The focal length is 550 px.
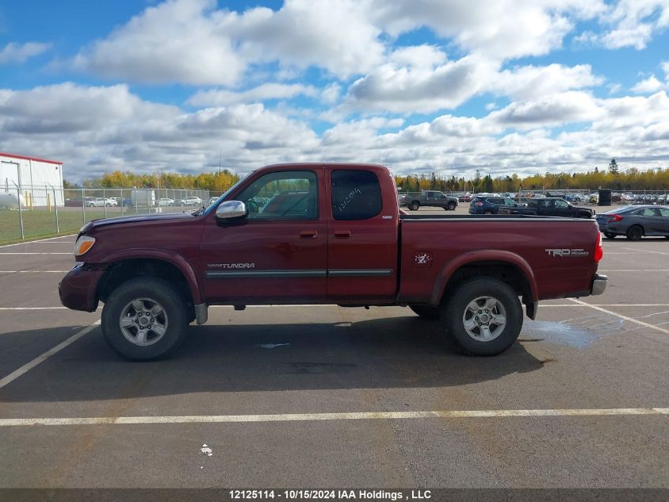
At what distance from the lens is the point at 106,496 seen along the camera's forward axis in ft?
10.4

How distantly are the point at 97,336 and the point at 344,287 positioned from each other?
3232 millimetres

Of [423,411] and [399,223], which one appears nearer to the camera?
[423,411]

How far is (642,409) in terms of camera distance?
4459 millimetres

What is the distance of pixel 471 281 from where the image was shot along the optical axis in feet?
19.1

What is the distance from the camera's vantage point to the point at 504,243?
5.76 meters

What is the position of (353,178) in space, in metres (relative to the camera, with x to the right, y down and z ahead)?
(0.20, -0.78, 5.87)

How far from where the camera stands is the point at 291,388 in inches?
195

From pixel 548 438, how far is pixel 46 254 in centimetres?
1532

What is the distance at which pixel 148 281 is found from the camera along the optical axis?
5.64 meters

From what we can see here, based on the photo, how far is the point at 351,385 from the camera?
5024 millimetres

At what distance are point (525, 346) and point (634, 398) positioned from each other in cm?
168

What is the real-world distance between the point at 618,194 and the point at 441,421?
77.9 meters

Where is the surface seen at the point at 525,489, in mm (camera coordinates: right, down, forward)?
(1138, 1418, 3266)

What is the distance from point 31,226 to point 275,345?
26174 mm

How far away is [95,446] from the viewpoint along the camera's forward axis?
3.81 metres

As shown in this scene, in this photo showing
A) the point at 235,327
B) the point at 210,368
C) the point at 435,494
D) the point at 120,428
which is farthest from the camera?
the point at 235,327

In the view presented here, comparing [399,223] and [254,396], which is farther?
[399,223]

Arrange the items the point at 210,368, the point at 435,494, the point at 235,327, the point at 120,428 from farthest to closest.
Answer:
1. the point at 235,327
2. the point at 210,368
3. the point at 120,428
4. the point at 435,494

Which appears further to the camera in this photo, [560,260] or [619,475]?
[560,260]

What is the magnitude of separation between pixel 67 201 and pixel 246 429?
254ft

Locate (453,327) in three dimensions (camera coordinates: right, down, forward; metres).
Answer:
(1.25, 0.80, 5.77)

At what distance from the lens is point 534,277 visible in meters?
5.83
